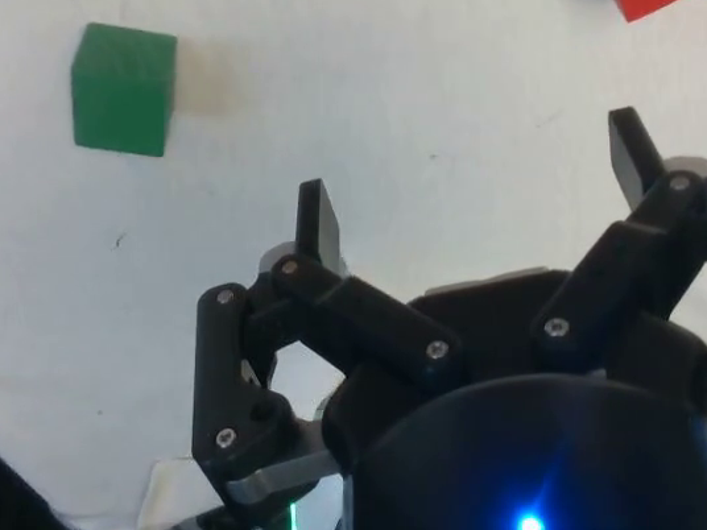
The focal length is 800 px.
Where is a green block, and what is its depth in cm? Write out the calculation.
Location: (123, 67)
Edge pixels: (114, 149), (130, 29)
Span in pixels = √((130 - 114)² + (149 - 29)²) = 121 px
True span ≈ 6.7 cm
Depth = focal length · true span / span in pixels = 800 · 6.7 / 121 = 44.3 cm
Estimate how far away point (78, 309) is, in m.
0.61
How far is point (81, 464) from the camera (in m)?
0.77
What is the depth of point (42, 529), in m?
1.09
